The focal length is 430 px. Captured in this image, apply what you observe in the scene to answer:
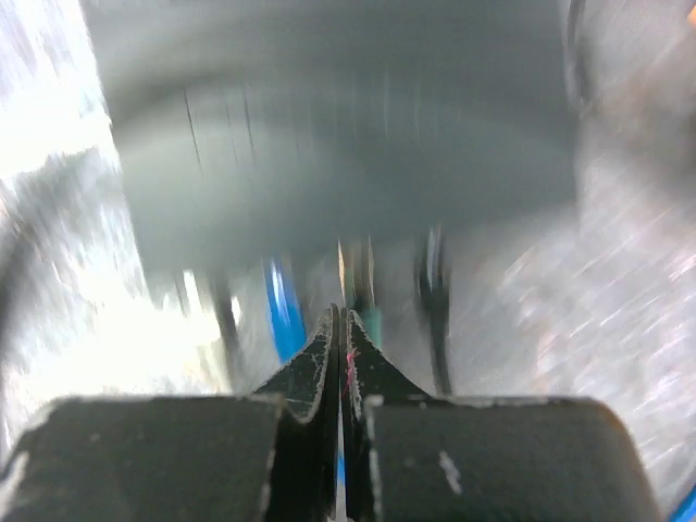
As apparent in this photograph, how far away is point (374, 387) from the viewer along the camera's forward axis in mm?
83

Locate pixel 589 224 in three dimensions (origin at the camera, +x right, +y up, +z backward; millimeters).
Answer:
(106, 16, -184)

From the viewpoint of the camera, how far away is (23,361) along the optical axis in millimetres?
157

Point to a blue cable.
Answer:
(281, 303)

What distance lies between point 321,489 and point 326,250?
0.111 meters

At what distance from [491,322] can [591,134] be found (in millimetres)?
90

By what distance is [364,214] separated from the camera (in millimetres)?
166

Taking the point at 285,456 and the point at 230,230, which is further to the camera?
the point at 230,230

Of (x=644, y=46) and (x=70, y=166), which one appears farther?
(x=644, y=46)

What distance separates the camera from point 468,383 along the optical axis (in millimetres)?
185

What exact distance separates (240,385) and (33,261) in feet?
0.292

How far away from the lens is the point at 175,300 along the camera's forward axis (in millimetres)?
163

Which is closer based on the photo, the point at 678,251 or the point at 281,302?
the point at 281,302

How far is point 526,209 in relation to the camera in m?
0.178

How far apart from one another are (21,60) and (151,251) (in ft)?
0.255

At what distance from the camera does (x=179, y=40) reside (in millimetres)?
152

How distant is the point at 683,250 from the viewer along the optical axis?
0.192 metres

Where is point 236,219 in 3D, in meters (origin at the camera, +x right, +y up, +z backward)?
(-0.041, 0.016, -0.160)
